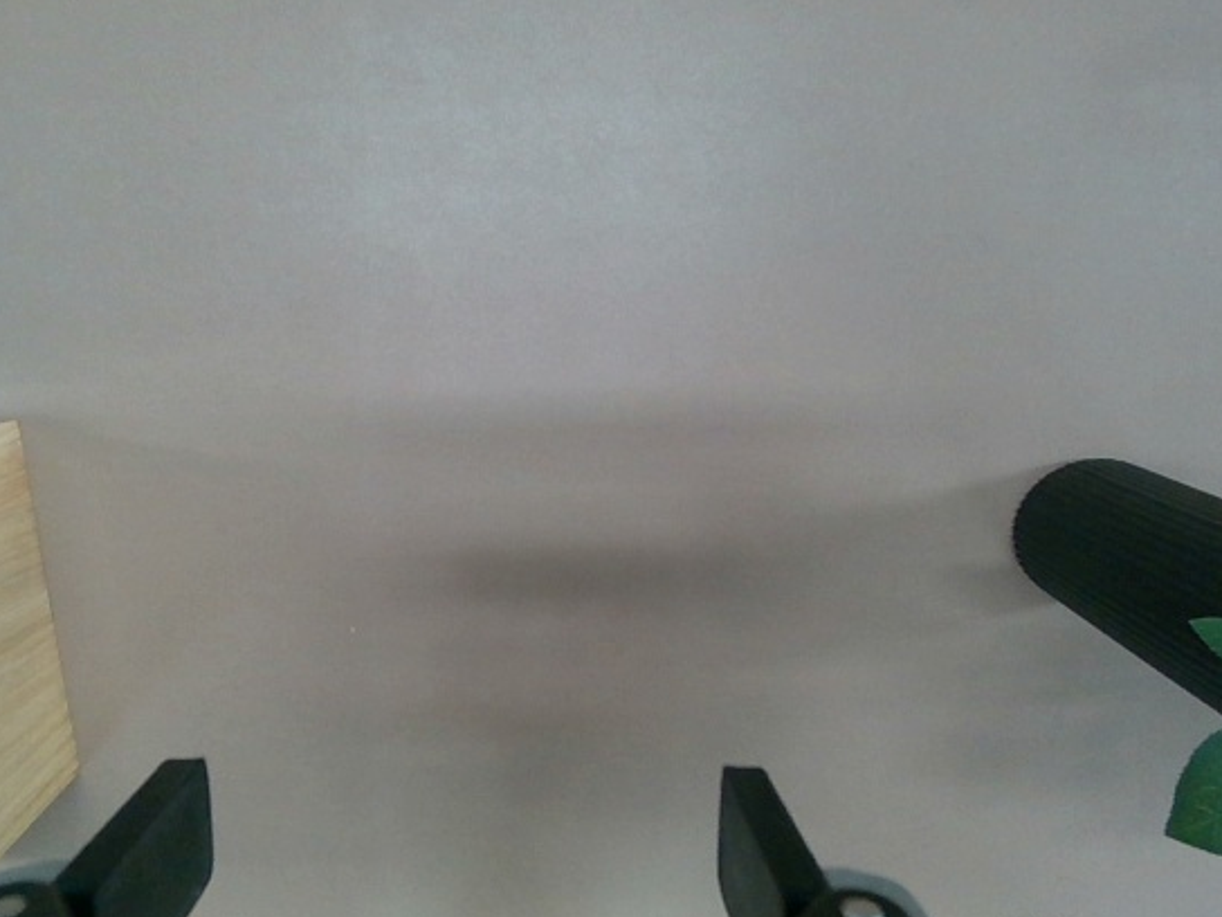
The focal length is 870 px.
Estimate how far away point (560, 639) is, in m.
0.579
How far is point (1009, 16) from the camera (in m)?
0.484
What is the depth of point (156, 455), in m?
0.559
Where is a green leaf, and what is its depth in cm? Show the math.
Location: (1207, 816)
Edges: (1205, 740), (1205, 848)
Span in pixels = 848 − 740 = 108 px
True span ≈ 4.1 cm
Distance = focal length × true span / span in pixels = 870 × 4.1 / 108 = 33.0 cm
